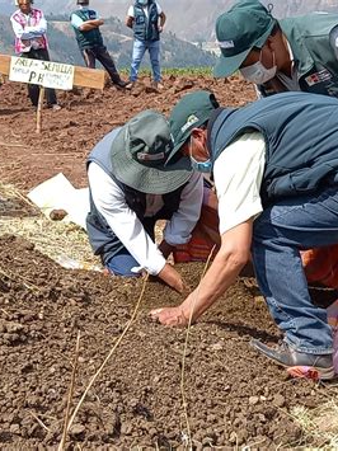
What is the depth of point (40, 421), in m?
2.255
